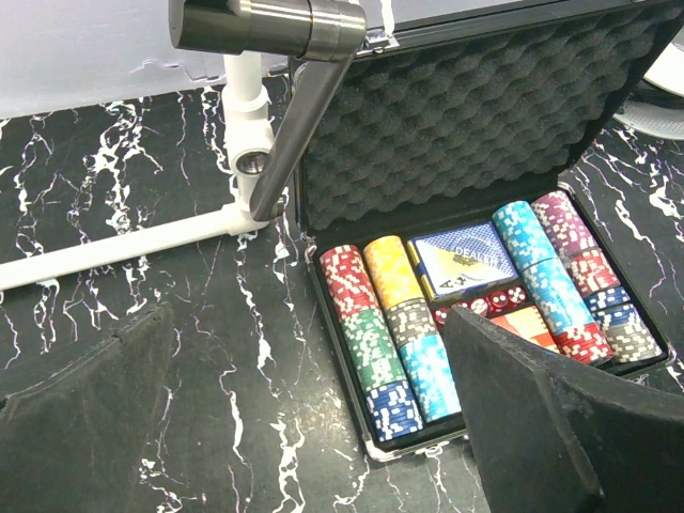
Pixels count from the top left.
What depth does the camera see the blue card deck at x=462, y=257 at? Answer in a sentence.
The camera depth at the blue card deck at x=462, y=257 is 46.0 cm.
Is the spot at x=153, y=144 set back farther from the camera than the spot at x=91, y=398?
Yep.
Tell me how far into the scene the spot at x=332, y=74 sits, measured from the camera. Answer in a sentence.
The range from the camera to the spot at x=332, y=74 is 23.3 cm.
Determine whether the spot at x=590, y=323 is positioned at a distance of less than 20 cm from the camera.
Nope.
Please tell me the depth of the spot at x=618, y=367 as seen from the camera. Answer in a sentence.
The distance between the camera and the spot at x=618, y=367 comes out to 41.8 cm.
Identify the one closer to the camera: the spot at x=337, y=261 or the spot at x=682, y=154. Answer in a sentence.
Of the spot at x=337, y=261 and the spot at x=682, y=154, the camera is closer to the spot at x=337, y=261.
